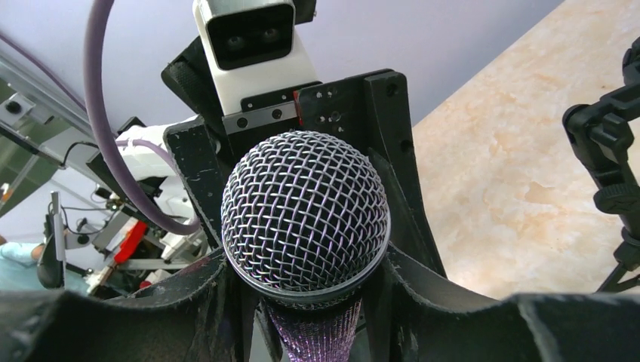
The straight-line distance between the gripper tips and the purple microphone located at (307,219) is sixty-three millimetres.
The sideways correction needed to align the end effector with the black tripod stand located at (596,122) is one hundred fifty millimetres to the right.
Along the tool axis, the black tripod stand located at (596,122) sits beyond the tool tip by fifty-three millimetres.
